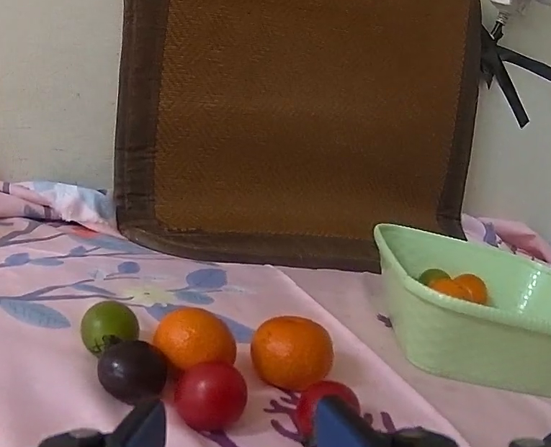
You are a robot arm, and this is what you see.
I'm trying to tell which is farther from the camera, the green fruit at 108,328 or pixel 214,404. I think the green fruit at 108,328.
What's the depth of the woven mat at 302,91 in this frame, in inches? About 19.6 inches.
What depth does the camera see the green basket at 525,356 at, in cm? It's roughly 28.2 centimeters from the lens.
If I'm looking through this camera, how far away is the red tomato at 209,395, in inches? It's about 7.9 inches away.
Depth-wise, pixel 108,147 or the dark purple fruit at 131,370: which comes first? I'd say the dark purple fruit at 131,370.
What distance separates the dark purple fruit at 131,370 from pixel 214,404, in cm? Around 3.7 centimeters, point to point.
